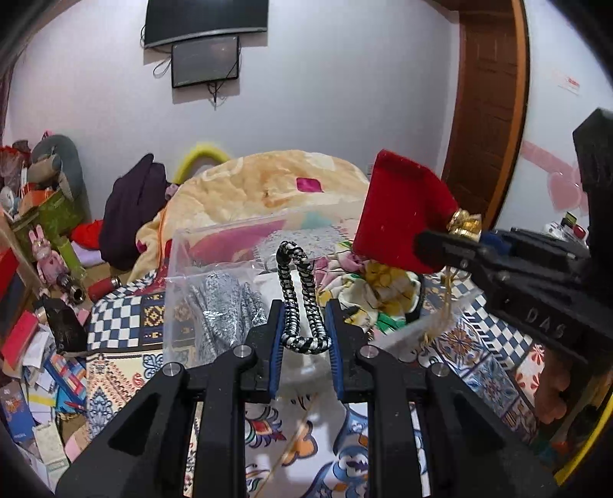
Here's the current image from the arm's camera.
The distance from the camera to the point at (362, 195) comes out to 753 millimeters.
The distance from the camera to the point at (468, 98) is 1423 millimeters.
In this image, the depth of the point at (392, 179) is roughly 134 millimeters.
The camera sees the point at (256, 399) at a depth of 65 millimeters.
From the viewpoint of this photo, the point at (188, 142) is 1230 millimeters away.
